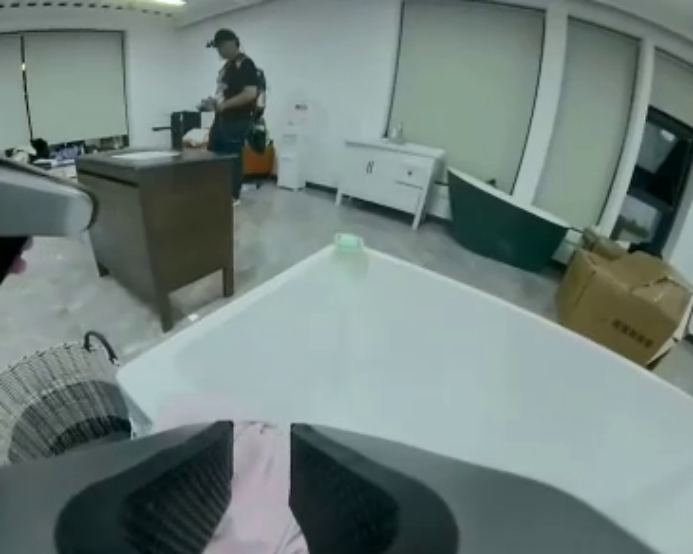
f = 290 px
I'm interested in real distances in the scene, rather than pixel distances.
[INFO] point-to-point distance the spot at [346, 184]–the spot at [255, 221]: 1.24 metres
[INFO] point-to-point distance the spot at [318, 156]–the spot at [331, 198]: 0.65 metres
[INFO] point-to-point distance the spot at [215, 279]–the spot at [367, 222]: 1.84 metres
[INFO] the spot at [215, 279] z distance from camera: 1.60 metres
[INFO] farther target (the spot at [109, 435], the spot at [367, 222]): The spot at [367, 222]
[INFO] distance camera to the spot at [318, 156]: 3.79 metres
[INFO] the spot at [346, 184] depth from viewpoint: 3.29 metres
